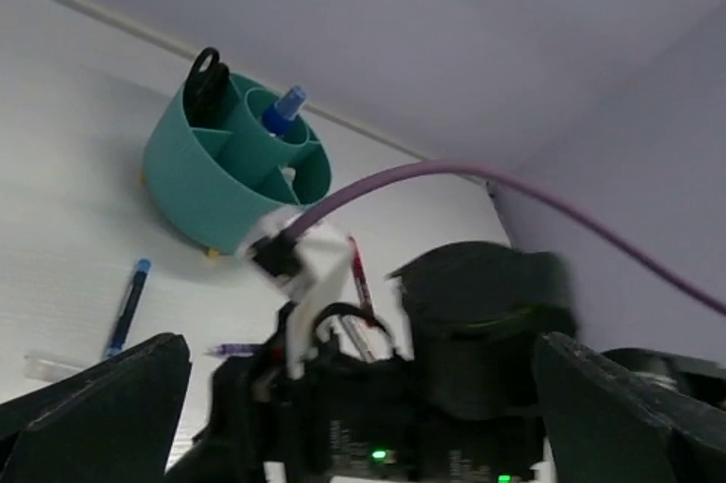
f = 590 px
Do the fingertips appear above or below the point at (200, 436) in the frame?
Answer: above
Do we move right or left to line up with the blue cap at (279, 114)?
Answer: left
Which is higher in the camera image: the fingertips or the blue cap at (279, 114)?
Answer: the blue cap at (279, 114)
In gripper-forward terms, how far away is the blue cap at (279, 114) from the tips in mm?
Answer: 307
